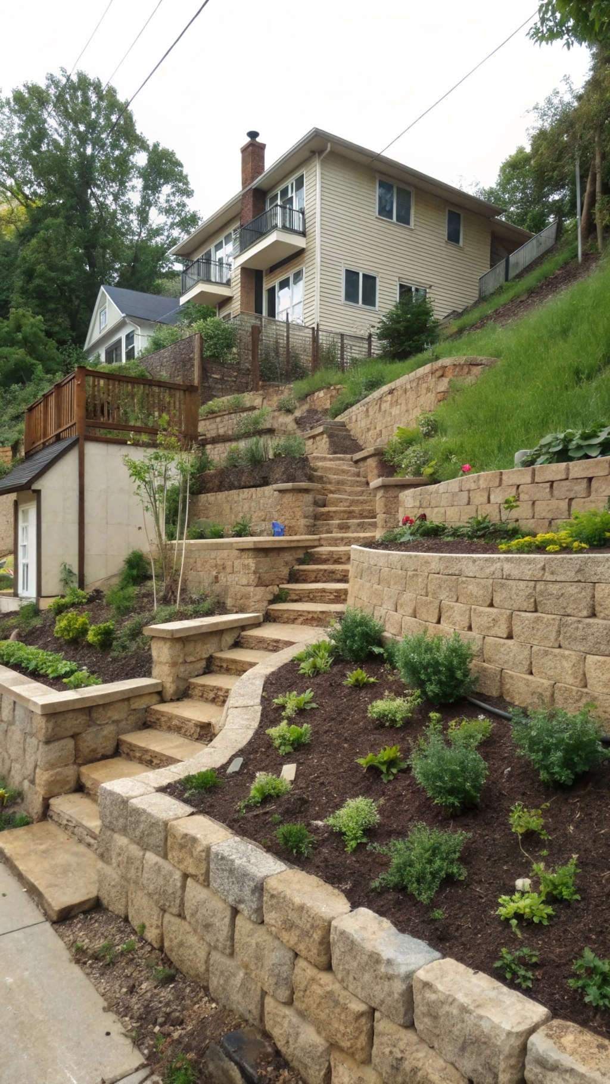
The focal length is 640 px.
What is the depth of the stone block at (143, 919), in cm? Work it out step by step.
Edge pixels: (132, 883), (160, 949)
True span ≈ 36.4 cm
Apparent span = √((160 - 132)² + (949 - 883)²) = 72 px
Distance from the camera = focal length · true span / apparent span = 640 · 36.4 / 72 = 323.6 cm
